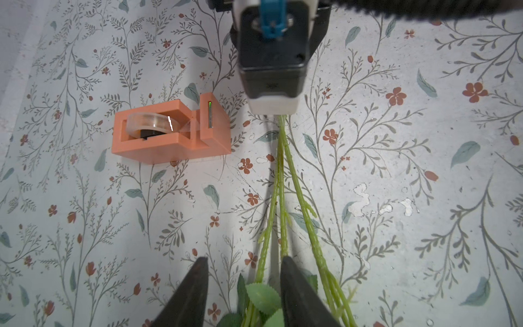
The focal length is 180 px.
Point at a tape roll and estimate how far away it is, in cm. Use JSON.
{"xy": [140, 120], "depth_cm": 17.5}
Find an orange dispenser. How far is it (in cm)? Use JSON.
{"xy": [202, 136], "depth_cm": 17.3}
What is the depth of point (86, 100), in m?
0.289
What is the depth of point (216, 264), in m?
0.196
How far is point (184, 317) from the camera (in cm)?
6.0
